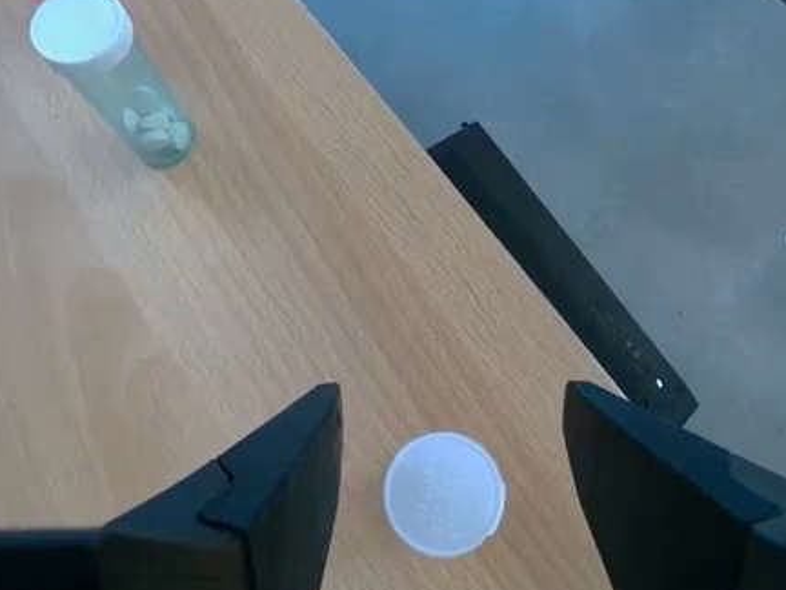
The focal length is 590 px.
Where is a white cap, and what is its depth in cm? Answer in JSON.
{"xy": [444, 492], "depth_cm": 12.9}
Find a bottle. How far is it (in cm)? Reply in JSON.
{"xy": [86, 42], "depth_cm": 16.1}
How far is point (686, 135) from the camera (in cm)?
130.3
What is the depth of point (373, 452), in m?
0.192
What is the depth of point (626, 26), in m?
1.397
